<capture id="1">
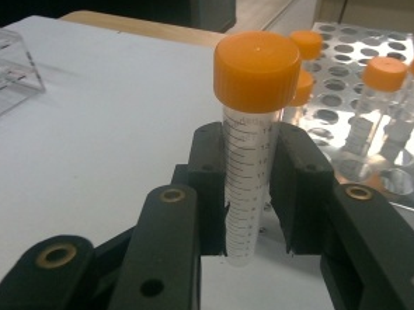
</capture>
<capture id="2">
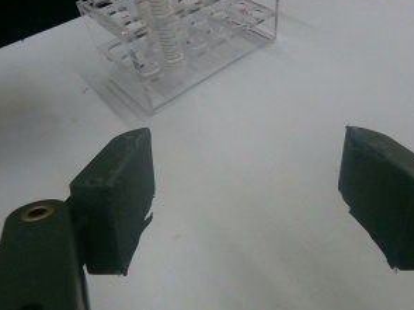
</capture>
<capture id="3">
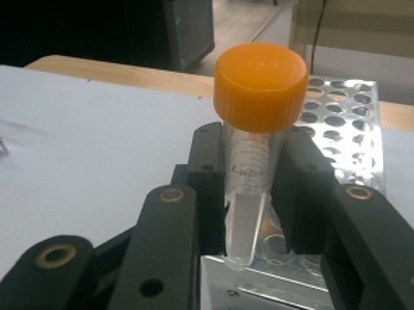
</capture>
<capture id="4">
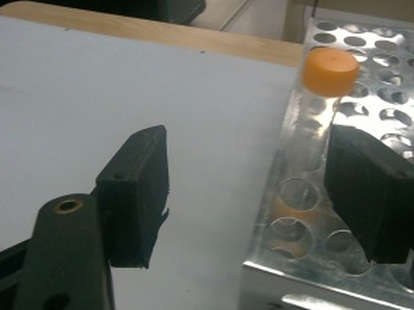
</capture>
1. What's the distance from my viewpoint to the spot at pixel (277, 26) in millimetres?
1954
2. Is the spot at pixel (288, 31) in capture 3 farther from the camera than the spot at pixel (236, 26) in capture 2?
Yes
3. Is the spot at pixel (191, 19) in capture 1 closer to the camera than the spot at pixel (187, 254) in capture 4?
No
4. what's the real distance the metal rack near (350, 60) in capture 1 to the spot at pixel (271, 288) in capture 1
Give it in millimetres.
206
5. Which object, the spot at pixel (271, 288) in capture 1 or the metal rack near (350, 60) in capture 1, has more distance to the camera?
metal rack near (350, 60) in capture 1
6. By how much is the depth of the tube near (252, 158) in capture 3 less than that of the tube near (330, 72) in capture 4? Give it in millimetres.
40
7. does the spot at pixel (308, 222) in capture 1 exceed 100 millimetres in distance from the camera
No
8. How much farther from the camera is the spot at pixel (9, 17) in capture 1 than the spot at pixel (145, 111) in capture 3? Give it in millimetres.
637
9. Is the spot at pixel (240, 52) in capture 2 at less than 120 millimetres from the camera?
No
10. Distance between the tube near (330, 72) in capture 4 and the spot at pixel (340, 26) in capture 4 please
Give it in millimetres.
181
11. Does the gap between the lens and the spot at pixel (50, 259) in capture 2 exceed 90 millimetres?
No
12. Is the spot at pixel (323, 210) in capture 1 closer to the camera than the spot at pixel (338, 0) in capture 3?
Yes
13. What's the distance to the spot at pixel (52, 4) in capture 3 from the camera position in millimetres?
1281
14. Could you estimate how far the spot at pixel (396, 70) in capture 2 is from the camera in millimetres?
256
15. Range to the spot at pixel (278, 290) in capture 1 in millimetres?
199
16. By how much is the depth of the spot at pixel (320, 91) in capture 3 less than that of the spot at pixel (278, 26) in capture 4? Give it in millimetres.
1650
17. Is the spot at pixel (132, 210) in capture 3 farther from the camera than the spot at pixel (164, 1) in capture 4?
No
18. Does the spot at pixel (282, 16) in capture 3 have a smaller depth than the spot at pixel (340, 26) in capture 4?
No
